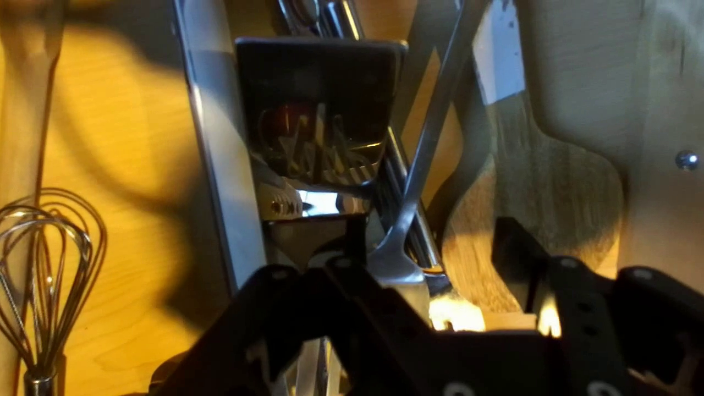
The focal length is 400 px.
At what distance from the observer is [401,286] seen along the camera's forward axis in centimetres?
20.5

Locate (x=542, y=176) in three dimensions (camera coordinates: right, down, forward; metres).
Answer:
(0.097, -0.012, 0.210)

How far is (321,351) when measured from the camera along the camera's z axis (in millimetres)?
212

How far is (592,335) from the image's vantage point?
0.086 m

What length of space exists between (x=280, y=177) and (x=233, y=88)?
0.044 metres

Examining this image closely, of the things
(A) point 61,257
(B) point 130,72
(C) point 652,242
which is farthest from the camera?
(C) point 652,242

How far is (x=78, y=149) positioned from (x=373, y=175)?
125mm

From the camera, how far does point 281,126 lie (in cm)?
15.1

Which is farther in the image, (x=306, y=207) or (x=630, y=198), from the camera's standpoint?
(x=630, y=198)

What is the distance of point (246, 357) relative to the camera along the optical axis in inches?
3.38

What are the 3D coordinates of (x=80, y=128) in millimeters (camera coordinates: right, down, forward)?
(-114, -29, 167)

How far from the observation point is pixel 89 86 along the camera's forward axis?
0.532 ft

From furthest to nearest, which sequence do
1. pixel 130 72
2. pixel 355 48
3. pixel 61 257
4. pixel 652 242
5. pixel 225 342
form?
pixel 652 242
pixel 61 257
pixel 130 72
pixel 355 48
pixel 225 342

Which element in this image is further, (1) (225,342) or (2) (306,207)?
(2) (306,207)

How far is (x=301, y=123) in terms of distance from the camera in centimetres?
15.1

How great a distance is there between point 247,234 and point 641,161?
201mm

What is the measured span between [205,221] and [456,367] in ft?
0.490

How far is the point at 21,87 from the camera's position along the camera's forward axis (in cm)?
15.6

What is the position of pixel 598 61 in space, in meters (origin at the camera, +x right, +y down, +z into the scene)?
(0.118, -0.067, 0.195)

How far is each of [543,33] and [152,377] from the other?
26.4 centimetres

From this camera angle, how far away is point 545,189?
0.214 meters

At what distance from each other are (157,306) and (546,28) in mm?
231

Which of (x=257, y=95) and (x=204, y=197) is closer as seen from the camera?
(x=257, y=95)
